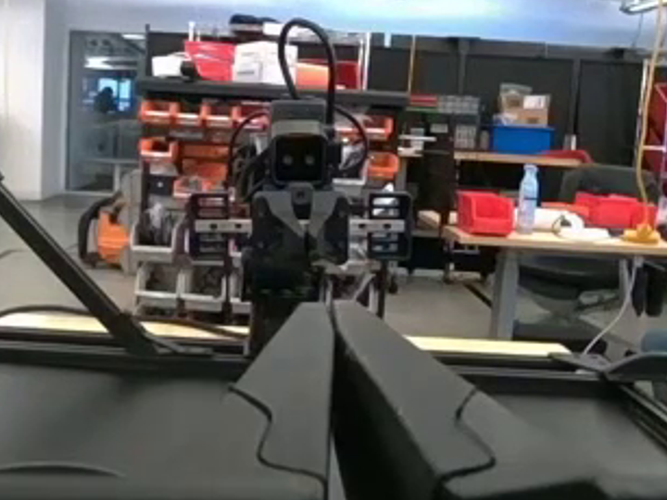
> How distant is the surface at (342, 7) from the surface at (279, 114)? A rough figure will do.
15 ft.
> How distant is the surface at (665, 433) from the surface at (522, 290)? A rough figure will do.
9 ft.
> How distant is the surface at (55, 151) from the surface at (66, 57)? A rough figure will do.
2 ft.
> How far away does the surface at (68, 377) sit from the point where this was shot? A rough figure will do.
2 ft.
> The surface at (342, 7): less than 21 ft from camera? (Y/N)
Y.
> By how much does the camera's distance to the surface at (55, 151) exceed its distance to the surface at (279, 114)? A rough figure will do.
15 ft.
